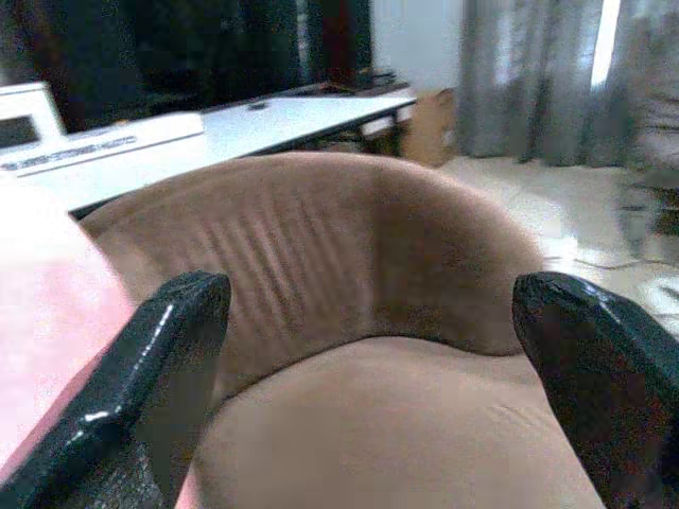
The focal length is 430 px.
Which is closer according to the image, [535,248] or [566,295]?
[566,295]

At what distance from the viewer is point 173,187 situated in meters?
0.754

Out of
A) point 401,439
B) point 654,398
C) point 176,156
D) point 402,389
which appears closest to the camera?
point 654,398

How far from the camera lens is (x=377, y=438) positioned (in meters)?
0.621

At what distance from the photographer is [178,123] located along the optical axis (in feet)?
3.842

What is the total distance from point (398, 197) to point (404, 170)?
0.062 meters

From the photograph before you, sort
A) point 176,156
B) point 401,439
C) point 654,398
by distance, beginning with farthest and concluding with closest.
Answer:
point 176,156 → point 401,439 → point 654,398

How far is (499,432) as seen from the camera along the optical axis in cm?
59.8

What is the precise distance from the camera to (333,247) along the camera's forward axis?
2.628 feet

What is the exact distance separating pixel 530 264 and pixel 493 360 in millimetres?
182

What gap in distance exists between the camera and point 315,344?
0.815m

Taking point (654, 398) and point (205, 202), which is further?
point (205, 202)

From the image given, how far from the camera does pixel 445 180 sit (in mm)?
795

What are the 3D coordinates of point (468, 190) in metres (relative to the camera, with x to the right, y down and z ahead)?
(0.234, -0.109, 0.777)

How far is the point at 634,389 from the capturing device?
67 millimetres

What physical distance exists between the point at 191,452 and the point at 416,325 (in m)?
0.776

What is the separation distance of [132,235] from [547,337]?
69.6 centimetres

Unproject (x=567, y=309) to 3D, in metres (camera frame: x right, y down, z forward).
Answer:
(0.043, 0.011, 0.081)

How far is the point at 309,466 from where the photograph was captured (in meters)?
0.597

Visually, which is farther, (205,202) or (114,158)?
(114,158)

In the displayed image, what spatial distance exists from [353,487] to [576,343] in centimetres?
56.0

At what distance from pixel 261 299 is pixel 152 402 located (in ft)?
2.310

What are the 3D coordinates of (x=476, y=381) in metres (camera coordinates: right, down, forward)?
(0.227, 0.214, 0.708)
